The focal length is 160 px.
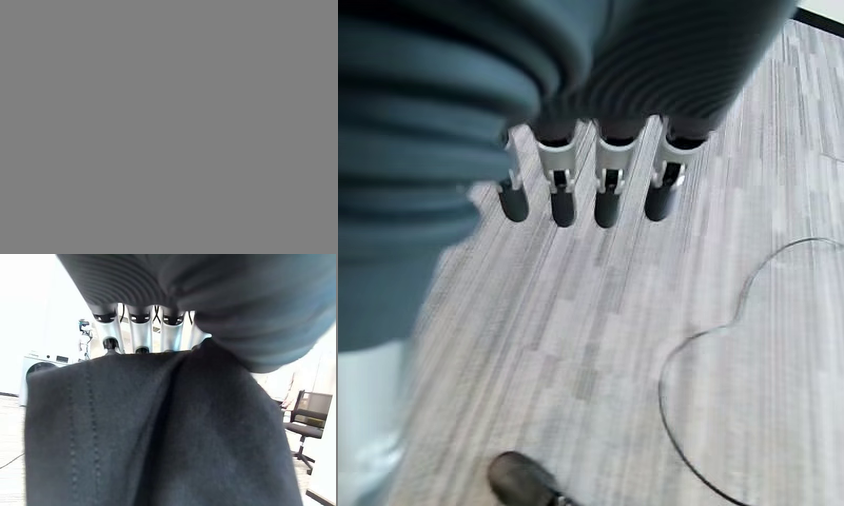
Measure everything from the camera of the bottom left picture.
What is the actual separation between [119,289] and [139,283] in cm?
1.1

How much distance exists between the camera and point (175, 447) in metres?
0.061

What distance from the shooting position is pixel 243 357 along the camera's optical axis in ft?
0.241

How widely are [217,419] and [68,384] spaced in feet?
0.199

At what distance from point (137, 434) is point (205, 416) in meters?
0.028

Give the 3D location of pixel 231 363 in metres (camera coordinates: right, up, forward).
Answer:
(0.027, 0.012, 0.073)

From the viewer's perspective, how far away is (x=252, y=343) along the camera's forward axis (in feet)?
0.217

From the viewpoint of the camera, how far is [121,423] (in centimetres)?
6.2

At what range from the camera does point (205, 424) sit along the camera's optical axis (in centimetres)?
6.3

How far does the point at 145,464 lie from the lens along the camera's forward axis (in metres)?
0.061

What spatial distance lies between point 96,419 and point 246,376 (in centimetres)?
6.2

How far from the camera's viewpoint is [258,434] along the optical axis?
0.198ft

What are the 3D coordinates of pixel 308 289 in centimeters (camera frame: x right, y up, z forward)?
(4.1, 3.0, 4.8)

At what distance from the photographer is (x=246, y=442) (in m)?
0.060

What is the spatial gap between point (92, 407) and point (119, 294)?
52mm

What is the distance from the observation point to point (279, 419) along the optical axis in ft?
0.211

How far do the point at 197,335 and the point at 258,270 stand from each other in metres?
0.068

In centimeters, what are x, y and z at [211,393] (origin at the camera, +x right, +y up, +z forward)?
(1.6, -0.2, 6.8)
